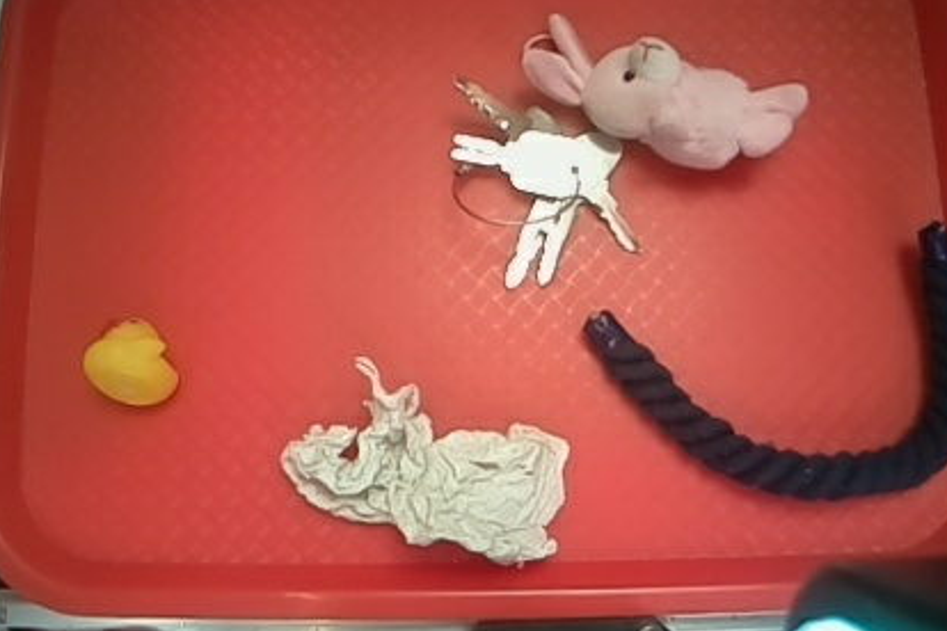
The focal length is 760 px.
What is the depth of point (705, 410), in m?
0.28
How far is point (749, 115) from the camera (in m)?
0.27
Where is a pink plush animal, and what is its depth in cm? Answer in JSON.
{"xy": [680, 101], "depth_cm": 26.6}
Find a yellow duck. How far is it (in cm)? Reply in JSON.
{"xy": [129, 366], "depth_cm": 27.1}
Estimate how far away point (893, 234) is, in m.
0.29
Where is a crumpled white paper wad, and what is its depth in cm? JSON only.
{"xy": [440, 476], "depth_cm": 26.6}
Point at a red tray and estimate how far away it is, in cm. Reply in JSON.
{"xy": [225, 65], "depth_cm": 30.1}
